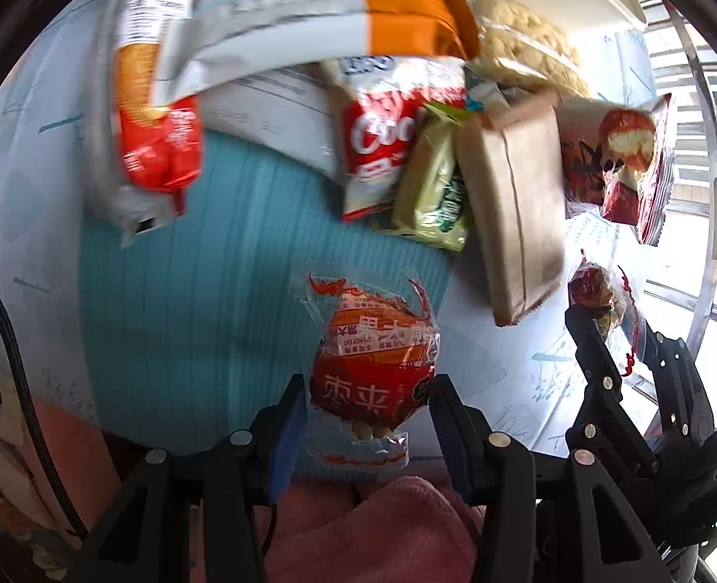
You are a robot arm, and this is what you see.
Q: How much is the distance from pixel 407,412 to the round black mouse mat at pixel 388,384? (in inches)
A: There isn't a round black mouse mat in this view.
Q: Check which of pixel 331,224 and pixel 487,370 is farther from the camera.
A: pixel 487,370
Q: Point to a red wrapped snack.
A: 375,361
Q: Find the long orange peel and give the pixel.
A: The camera can't see the long orange peel from here.
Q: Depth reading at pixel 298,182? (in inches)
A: approximately 4.6 inches
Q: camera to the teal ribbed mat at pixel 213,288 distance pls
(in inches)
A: approximately 4.8 inches
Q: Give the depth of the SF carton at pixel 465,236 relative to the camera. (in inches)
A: I can't answer that: there isn't an SF carton in the photo.
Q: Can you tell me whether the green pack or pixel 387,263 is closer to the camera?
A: the green pack
